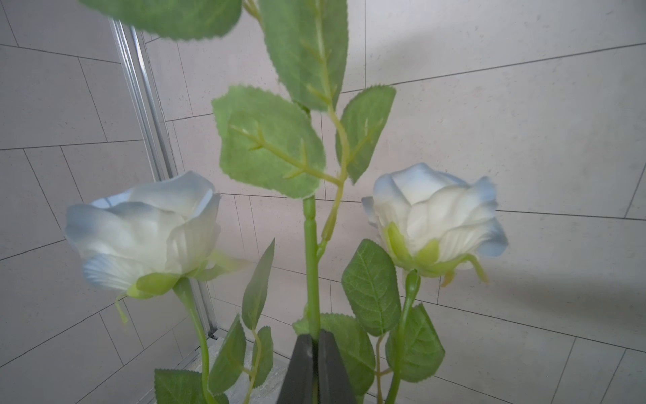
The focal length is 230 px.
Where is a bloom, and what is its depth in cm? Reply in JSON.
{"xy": [142, 236], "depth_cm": 10.8}
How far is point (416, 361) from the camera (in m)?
0.133
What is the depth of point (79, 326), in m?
0.391
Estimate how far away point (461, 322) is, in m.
0.294
